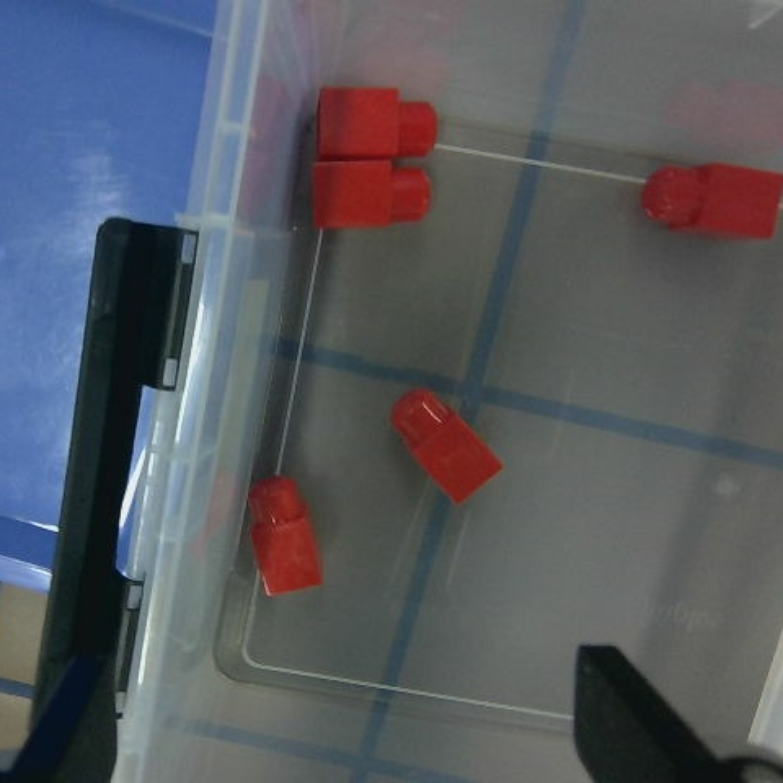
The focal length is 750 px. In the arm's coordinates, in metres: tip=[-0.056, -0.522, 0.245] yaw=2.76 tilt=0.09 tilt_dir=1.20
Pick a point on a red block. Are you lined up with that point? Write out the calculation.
Red block: pixel (442, 441)
Going straight down, the gripper lands at: (305, 415)
Offset right in the picture ≈ 0.067 m
Offset up in the picture ≈ -0.008 m
Picture right, in the arm's axes = (cos(yaw), sin(yaw)) = (cos(2.76), sin(2.76)) = (-0.928, 0.372)
Picture up, in the arm's axes = (-sin(yaw), cos(yaw)) = (-0.372, -0.928)
Move = offset right × picture right + offset up × picture up = 0.067 × (-0.928, 0.372) + (-0.008) × (-0.372, -0.928) = (-0.059, 0.032) m
Target = tip + move = (-0.056, -0.522) + (-0.059, 0.032) = (-0.115, -0.490) m
Length of the move = √((-0.059)² + 0.032²) = 0.067 m
Lined up (within 0.02 m)? 0.067 ≥ 0.02, so no
